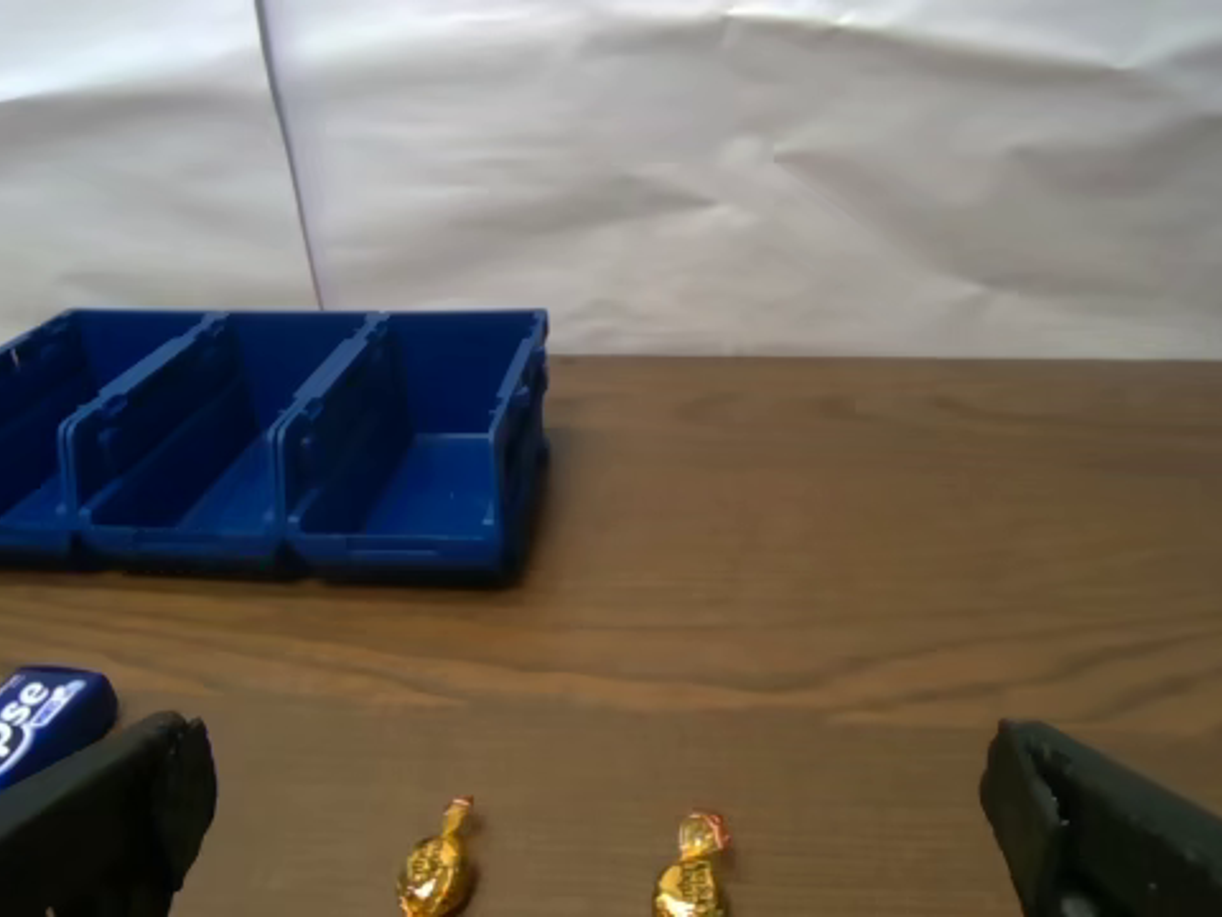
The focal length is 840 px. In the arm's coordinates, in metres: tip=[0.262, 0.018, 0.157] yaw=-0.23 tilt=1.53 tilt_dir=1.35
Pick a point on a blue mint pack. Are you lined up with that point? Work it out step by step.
Blue mint pack: pixel (47, 714)
Going straight down, the gripper lands: below the image
Error right in the image: about -0.209 m
Error up in the image: about 0.134 m
Image right, in the arm's axes = (cos(yaw), sin(yaw)) = (cos(-0.23), sin(-0.23)) = (0.974, -0.228)
Image up, in the arm's axes = (-sin(yaw), cos(yaw)) = (0.228, 0.974)
Move = error right * image right + error up * image up = -0.209 * (0.974, -0.228) + 0.134 * (0.228, 0.974) = (-0.173, 0.178) m
Target = tip + move = (0.262, 0.018) + (-0.173, 0.178) = (0.089, 0.196) m
Length of the move = sqrt((-0.173)^2 + 0.178^2) = 0.248 m
Lined up (within 0.02 m)? 0.248 >= 0.02, so no
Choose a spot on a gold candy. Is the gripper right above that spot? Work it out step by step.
Gold candy: pixel (439, 874)
Going straight down, the gripper lands: below the image
Error right in the image: about -0.060 m
Error up in the image: about 0.084 m
Image right, in the arm's axes = (cos(yaw), sin(yaw)) = (cos(-0.23), sin(-0.23)) = (0.974, -0.228)
Image up, in the arm's axes = (-sin(yaw), cos(yaw)) = (0.228, 0.974)
Move = error right * image right + error up * image up = -0.060 * (0.974, -0.228) + 0.084 * (0.228, 0.974) = (-0.039, 0.095) m
Target = tip + move = (0.262, 0.018) + (-0.039, 0.095) = (0.223, 0.113) m
Length of the move = sqrt((-0.039)^2 + 0.095^2) = 0.103 m
Lined up (within 0.02 m)? 0.103 >= 0.02, so no
